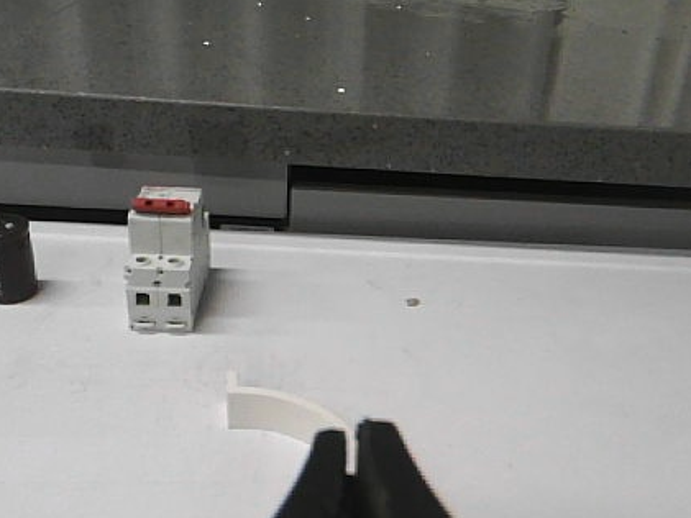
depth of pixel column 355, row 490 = 9.4 cm.
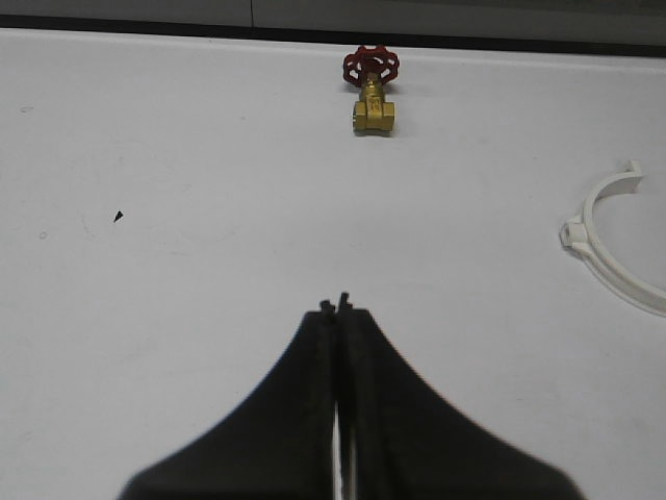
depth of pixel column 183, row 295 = 34.5 cm.
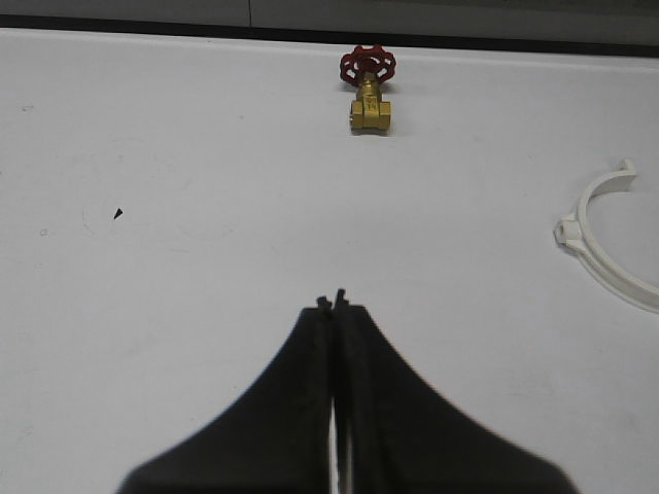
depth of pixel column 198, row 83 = 47.5 cm.
